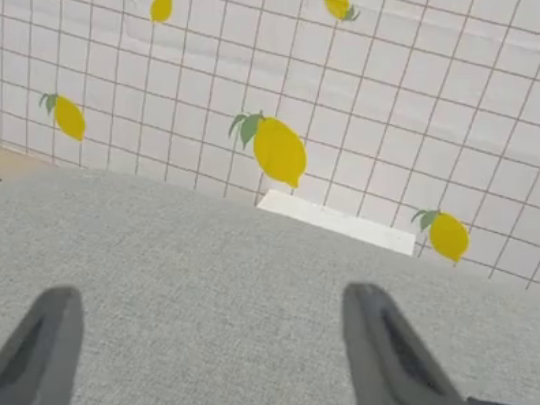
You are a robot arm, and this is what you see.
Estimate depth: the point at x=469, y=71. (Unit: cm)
roughly 86.6 centimeters

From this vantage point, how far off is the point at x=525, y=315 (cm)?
roughly 40.5 centimeters

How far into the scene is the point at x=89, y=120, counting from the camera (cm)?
roughly 102.5 centimeters

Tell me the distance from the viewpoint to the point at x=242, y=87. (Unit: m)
roughly 0.945 meters

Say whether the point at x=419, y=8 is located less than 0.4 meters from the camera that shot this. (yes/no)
no

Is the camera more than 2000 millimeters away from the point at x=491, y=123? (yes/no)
no

